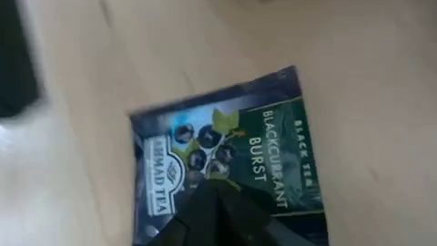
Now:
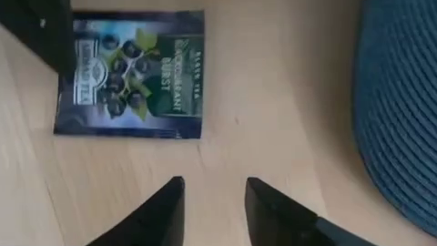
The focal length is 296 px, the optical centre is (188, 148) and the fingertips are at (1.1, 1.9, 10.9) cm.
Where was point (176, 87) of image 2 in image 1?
[275, 174]
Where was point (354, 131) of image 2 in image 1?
out of view
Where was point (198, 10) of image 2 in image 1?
[287, 68]
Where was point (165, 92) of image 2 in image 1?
[260, 185]
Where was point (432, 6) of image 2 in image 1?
out of view
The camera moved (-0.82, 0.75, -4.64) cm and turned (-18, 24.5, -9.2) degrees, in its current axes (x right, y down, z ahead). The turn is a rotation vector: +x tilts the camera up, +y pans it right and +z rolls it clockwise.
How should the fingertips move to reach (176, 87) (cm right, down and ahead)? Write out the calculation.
In image 1: (275, 174)
Lens distortion: small
Without the rotation = (275, 174) rotated by (18, -24.5, 9.2) degrees = (148, 83)
Shift in x = 148 - 176 = -28 px
Pixels from centre = 148 - 188 = -40 px
Depth = (focal length * move right - pixels from centre * move ahead) / shift = (296 * (-0.82) - (-40) * (-4.64)) / (-28) = (-242.72 - 185.6) / (-28) = -428.32 / (-28) = 15.3 cm
Right of the camera = (x - centre x) * depth / focal length = (176 - 188) * 15.3 / 296 = -0.6 cm
Down from the camera = (y - centre y) * depth / focal length = (87 - 148) * 15.3 / 296 = -3.2 cm
Offset = (right, down, depth) - fingertips = (-0.6, -3.2, 15.3) - (1.1, 1.9, 10.9) = (-1.7, -5.1, 4.4) cm
Between the fingers? no
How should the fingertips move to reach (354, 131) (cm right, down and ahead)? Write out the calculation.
In image 1: out of view, so can't triangulate
Depth ~ 15.1 cm
Right of the camera = (x - centre x) * depth / focal length = (354 - 188) * 15.1 / 296 = 8.5 cm
Down from the camera = (y - centre y) * depth / focal length = (131 - 148) * 15.1 / 296 = -0.9 cm
Offset = (right, down, depth) - fingertips = (8.5, -0.9, 15.1) - (1.1, 1.9, 10.9) = (7.4, -2.8, 4.2) cm
Between the fingers? no
